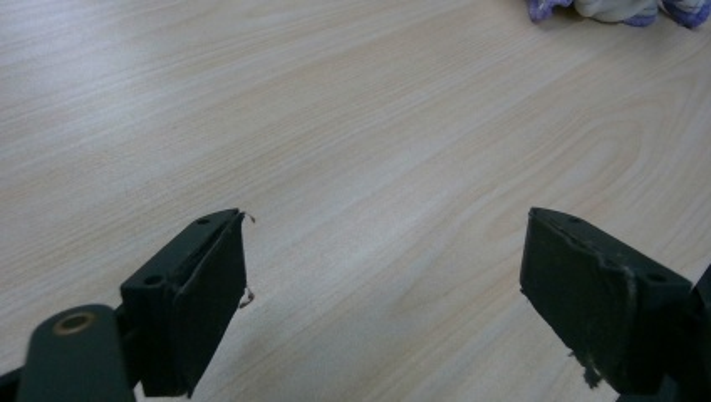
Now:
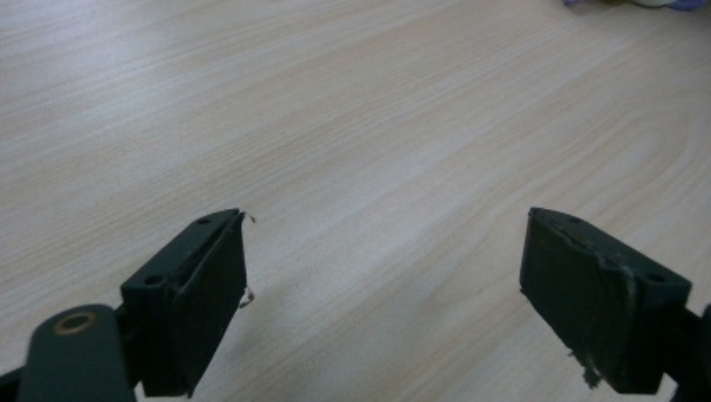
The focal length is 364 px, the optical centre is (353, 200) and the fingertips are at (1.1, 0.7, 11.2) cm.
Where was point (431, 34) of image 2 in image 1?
[402, 49]
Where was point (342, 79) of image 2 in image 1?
[317, 92]
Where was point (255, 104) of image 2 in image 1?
[232, 117]
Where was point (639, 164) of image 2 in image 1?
[597, 170]
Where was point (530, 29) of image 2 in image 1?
[497, 43]
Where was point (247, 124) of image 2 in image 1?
[223, 137]
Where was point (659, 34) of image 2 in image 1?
[616, 48]
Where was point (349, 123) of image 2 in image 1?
[323, 134]
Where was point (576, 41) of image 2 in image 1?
[539, 54]
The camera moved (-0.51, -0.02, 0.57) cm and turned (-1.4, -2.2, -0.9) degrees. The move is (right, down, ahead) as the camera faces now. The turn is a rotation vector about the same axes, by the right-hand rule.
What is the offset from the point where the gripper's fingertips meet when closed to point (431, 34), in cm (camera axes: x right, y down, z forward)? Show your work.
In image 1: (402, 49)
Lens distortion: small
Corrected for the turn = (402, 49) rotated by (1.4, 2.2, 0.9) degrees = (419, 38)
Shift in x = 419 - 431 = -12 px
Pixels from centre = 419 - 353 = 66 px
Depth = (focal length * move right - pixels from centre * move ahead) / shift = (364 * (-0.51) - 66 * 0.57) / (-12) = (-185.64 - 37.62) / (-12) = -223.26 / (-12) = 18.6 cm
Right of the camera = (x - centre x) * depth / focal length = (431 - 353) * 18.6 / 364 = 4.0 cm
Down from the camera = (y - centre y) * depth / focal length = (34 - 200) * 18.6 / 364 = -8.5 cm
Offset = (right, down, depth) - fingertips = (4.0, -8.5, 18.6) - (1.1, 0.7, 11.2) = (2.9, -9.2, 7.4) cm
Between the fingers? no
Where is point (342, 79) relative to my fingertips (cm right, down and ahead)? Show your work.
In image 1: (317, 92)
Lens distortion: small
Corrected for the turn = (317, 92) rotated by (1.4, 2.2, 0.9) degrees = (333, 82)
Shift in x = 333 - 342 = -9 px, too small to triangulate
Depth by eye: about 16.9 cm
Right of the camera = (x - centre x) * depth / focal length = (342 - 353) * 16.9 / 364 = -0.5 cm
Down from the camera = (y - centre y) * depth / focal length = (79 - 200) * 16.9 / 364 = -5.6 cm
Offset = (right, down, depth) - fingertips = (-0.5, -5.6, 16.9) - (1.1, 0.7, 11.2) = (-1.6, -6.3, 5.7) cm
Between the fingers? no
